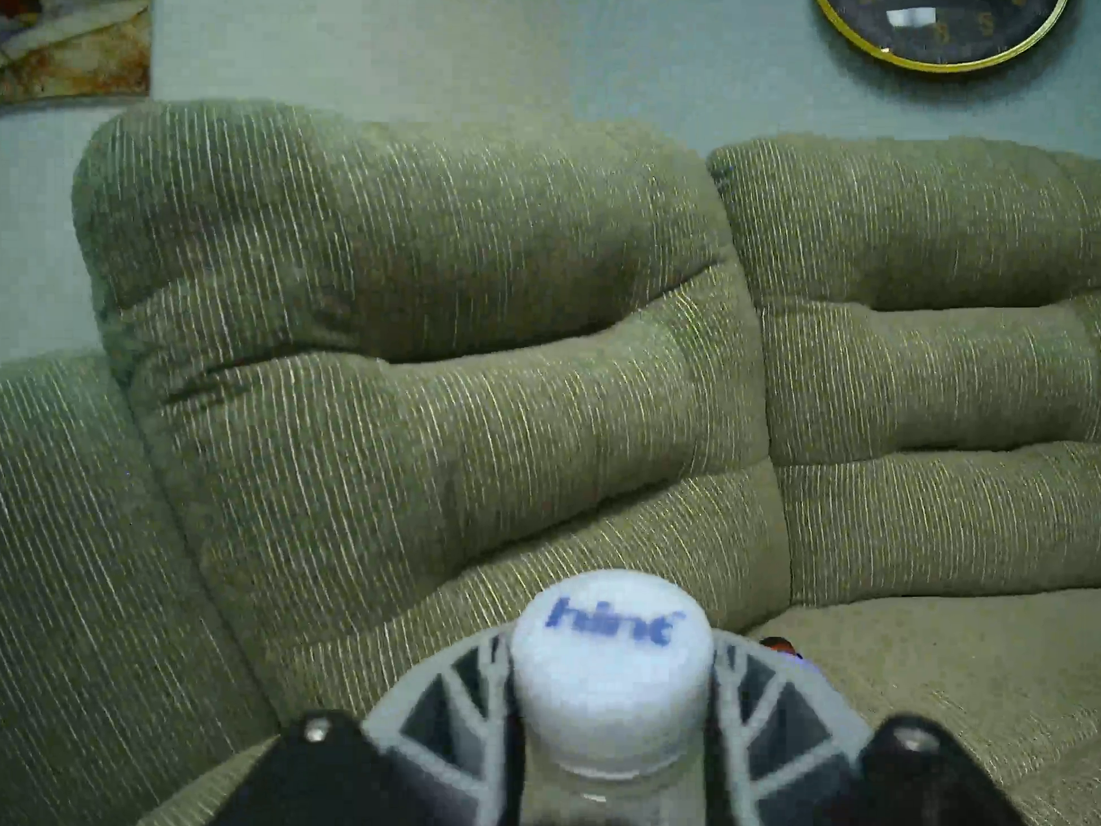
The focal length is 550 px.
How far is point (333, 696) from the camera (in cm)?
41.7
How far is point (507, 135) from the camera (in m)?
0.536
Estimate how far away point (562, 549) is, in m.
0.566
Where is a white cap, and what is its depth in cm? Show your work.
Pixel: (610, 648)
Endpoints: (611, 570), (611, 778)
Apparent size = 778 − 570 = 208 px
Physical size ≈ 3.9 cm
Distance from the camera = focal length × physical size / apparent size = 550 × 3.9 / 208 = 10.3 cm
